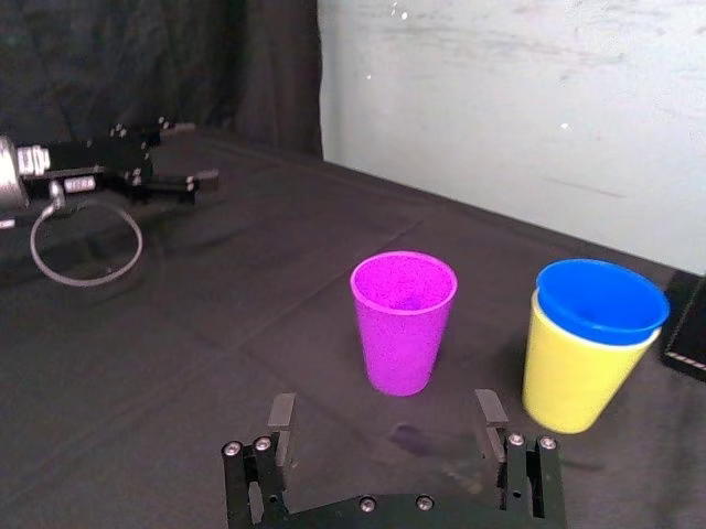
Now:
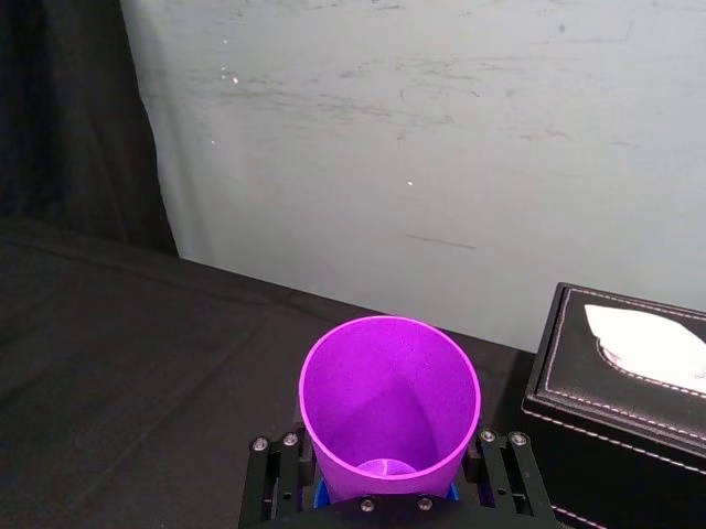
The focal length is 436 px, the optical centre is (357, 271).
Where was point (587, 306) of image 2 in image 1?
out of view
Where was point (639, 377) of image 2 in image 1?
out of view
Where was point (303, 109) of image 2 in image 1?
[468, 46]
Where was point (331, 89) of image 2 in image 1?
[501, 26]
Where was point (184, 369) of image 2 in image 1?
[362, 240]
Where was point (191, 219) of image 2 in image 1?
[332, 152]
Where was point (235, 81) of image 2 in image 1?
[404, 16]
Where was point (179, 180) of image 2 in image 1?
[328, 113]
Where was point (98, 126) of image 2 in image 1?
[275, 52]
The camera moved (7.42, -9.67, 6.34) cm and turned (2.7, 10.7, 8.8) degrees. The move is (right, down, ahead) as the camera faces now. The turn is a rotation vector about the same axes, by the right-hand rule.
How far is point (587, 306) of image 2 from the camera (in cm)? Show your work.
In image 1: out of view, so can't triangulate
Estimated depth ≈ 26.4 cm
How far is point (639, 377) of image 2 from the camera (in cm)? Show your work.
In image 1: out of view, so can't triangulate
Estimated depth ≈ 24.1 cm
